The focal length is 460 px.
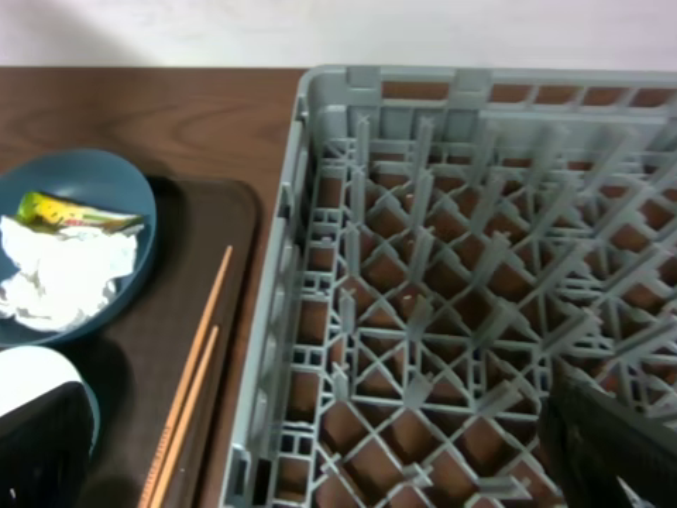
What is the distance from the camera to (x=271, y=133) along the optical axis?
50.8 cm

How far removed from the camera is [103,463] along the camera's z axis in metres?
0.349

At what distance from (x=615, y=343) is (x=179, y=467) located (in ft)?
1.157

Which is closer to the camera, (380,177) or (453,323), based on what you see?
(453,323)

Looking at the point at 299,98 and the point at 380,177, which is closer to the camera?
the point at 299,98

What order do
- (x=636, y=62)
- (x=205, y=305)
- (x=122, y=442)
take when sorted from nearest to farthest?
1. (x=122, y=442)
2. (x=205, y=305)
3. (x=636, y=62)

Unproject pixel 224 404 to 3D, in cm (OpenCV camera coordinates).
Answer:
(-9.3, 12.3, 36.9)

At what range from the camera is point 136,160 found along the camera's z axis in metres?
0.496

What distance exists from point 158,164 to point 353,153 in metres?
0.215

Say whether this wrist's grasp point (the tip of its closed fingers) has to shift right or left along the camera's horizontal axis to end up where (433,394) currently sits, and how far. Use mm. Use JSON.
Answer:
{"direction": "right", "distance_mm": 80}

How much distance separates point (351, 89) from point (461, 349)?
248mm

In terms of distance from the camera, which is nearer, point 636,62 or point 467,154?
point 467,154

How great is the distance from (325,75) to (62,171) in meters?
0.281

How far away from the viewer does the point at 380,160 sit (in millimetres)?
471

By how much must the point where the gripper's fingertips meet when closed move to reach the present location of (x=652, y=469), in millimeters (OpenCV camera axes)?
(52, -3, -25)

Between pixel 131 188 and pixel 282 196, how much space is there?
0.184m

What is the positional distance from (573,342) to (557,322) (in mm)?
49

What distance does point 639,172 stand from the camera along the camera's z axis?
44.7cm

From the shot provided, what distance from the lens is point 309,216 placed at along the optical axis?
42.9cm

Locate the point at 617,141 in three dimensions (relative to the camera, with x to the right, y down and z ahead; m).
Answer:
(0.260, -0.105, 0.443)

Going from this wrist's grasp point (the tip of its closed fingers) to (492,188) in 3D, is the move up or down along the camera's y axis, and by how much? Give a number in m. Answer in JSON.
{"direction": "up", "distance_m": 0.087}

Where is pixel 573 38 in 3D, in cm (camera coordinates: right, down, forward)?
(24.5, -22.6, 49.1)

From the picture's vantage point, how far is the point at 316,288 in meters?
0.399

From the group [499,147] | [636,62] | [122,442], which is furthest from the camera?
[636,62]

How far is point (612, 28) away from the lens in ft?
1.572

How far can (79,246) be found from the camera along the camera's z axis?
402 millimetres

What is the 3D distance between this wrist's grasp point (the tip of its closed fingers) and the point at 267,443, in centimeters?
23.8
